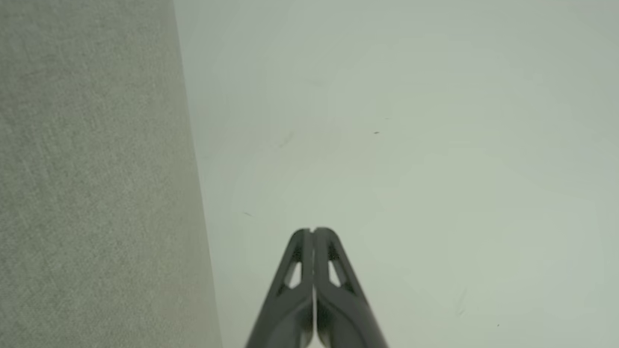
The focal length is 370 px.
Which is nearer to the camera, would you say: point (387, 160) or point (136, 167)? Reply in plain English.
Going with point (136, 167).
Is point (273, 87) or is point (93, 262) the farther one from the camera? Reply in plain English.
Point (273, 87) is further away.
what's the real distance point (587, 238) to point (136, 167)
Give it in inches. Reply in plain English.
About 27.7 inches apart.
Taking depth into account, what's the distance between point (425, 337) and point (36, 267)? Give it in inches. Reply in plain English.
~27.7 inches
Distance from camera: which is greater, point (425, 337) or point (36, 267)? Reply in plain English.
Point (425, 337) is deeper.
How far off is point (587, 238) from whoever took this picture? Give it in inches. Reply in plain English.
About 24.0 inches from the camera.
